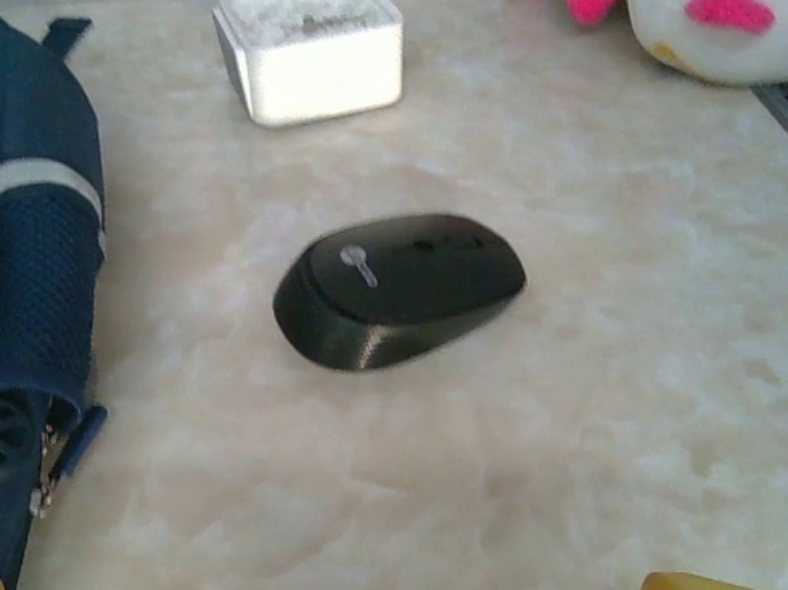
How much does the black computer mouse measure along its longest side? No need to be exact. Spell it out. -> Ten centimetres.
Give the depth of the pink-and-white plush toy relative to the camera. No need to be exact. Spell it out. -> Twenty-nine centimetres.
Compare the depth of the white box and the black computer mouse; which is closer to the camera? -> The black computer mouse.
